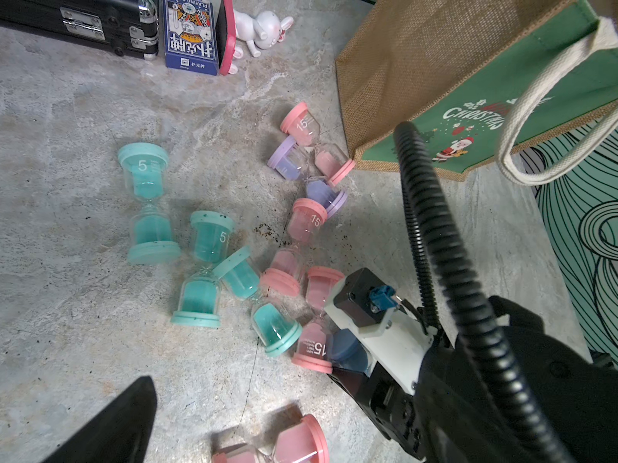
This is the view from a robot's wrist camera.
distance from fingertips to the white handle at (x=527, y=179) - 13.1 inches.
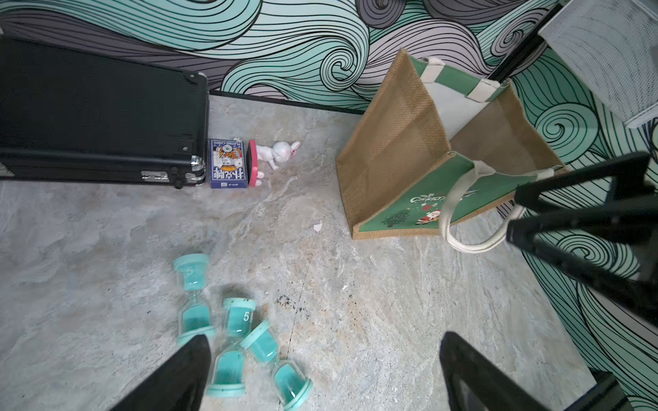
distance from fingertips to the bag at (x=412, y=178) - 10.6 inches.
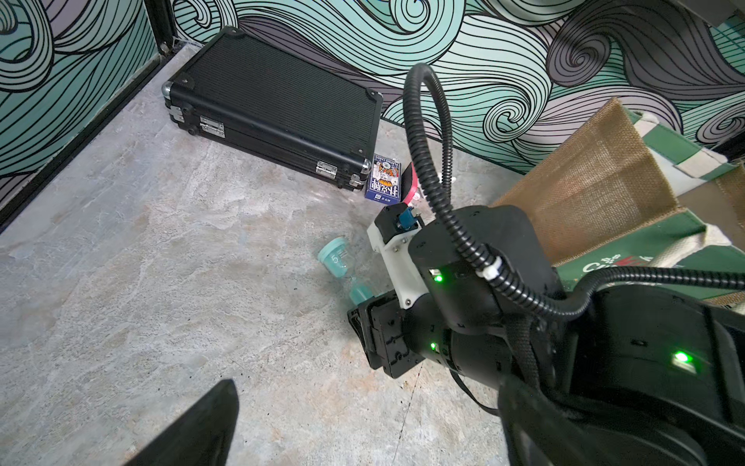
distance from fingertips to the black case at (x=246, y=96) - 16.4 inches.
